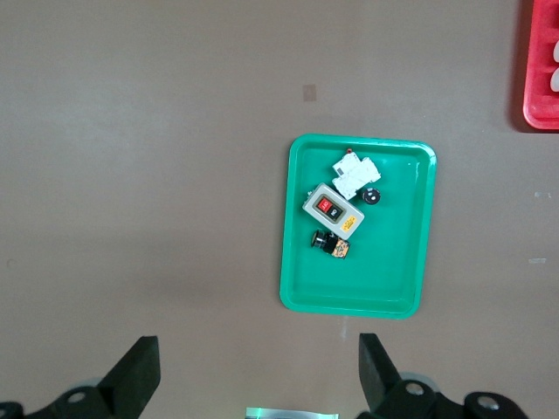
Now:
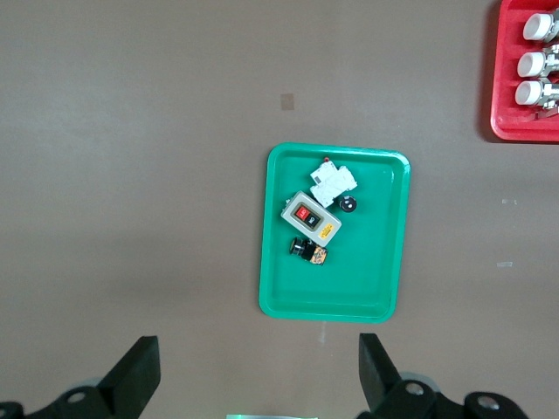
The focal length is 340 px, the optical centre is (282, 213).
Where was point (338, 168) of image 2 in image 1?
[361, 160]
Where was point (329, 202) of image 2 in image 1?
[352, 194]
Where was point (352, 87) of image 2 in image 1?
[376, 77]
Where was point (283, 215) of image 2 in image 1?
[305, 207]
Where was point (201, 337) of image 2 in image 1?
[222, 329]
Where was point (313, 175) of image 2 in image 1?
[335, 166]
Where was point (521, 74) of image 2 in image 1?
[556, 60]
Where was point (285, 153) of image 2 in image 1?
[307, 144]
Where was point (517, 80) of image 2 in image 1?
[552, 66]
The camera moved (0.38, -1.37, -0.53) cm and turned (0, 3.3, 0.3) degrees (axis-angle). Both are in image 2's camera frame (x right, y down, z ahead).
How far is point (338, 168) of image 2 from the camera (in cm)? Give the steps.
Match in image 1: (361, 160)
Lens distortion: small
With the camera's turn undone = (361, 160) rotated by (0, -3.3, -0.3) degrees = (340, 160)
Shift in y = 160 − 168 = -8 px, too small to triangulate
Depth by eye ≈ 63.1 cm
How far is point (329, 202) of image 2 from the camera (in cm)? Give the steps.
Match in image 1: (352, 194)
Lens distortion: small
With the camera's turn undone = (352, 194) rotated by (0, -3.3, -0.3) degrees = (332, 194)
Shift in y = 194 − 202 = -8 px, too small to triangulate
Depth by eye ≈ 61.1 cm
